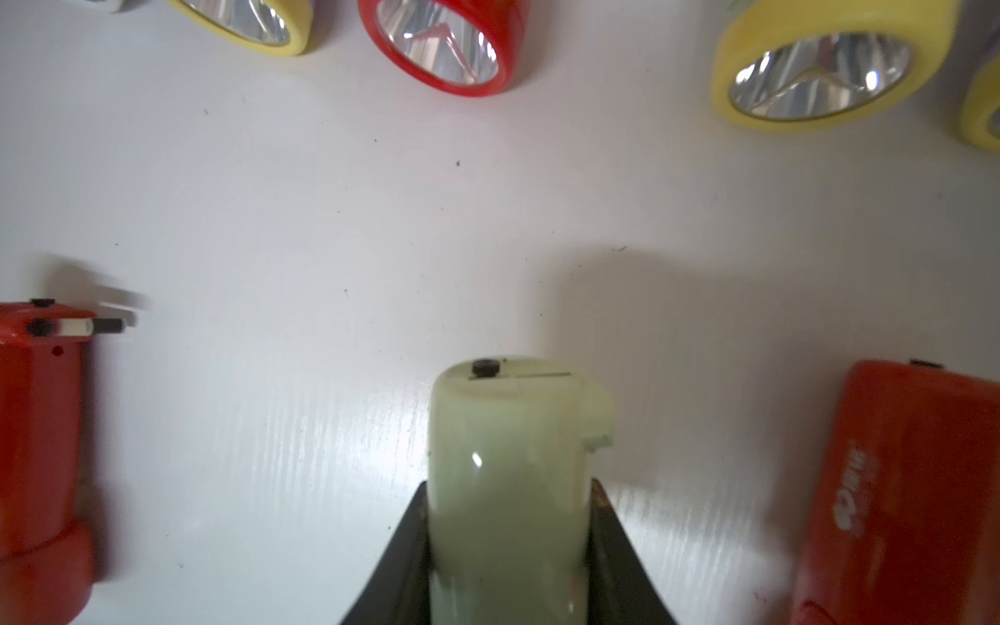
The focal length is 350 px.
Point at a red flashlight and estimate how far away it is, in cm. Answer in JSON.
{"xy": [453, 42], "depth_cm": 11.1}
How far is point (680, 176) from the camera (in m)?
0.116
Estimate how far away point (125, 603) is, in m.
0.149
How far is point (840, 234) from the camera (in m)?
0.111
